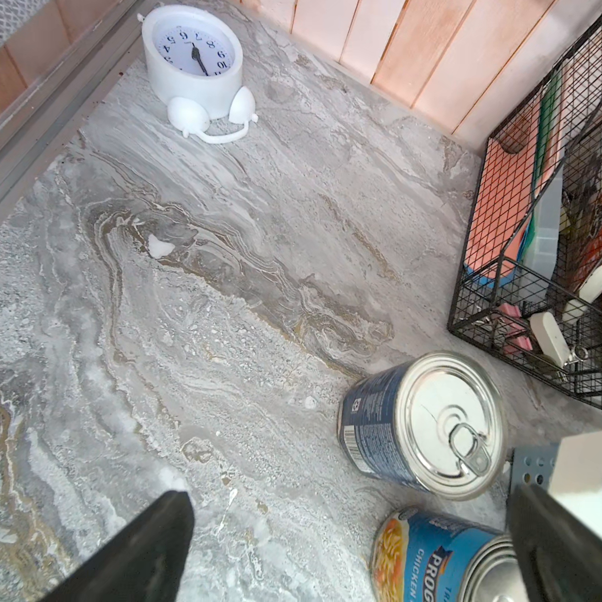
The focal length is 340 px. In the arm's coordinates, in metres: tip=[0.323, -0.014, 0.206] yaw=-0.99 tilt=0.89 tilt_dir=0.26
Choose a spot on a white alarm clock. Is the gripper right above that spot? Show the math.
White alarm clock: at (194, 51)
Where the gripper would land: (263, 464)
Error right in the picture ≈ -0.098 m
Error up in the picture ≈ 0.338 m
Picture right, in the arm's axes = (cos(yaw), sin(yaw)) = (cos(-0.99), sin(-0.99)) = (0.549, -0.836)
Picture up, in the arm's axes = (-sin(yaw), cos(yaw)) = (0.836, 0.549)
Move = error right × picture right + error up × picture up = -0.098 × (0.549, -0.836) + 0.338 × (0.836, 0.549) = (0.229, 0.267) m
Target = tip + move = (0.323, -0.014) + (0.229, 0.267) = (0.552, 0.253) m
Length of the move = √(0.229² + 0.267²) = 0.352 m
Lined up (within 0.02 m)? 0.352 ≥ 0.02, so no
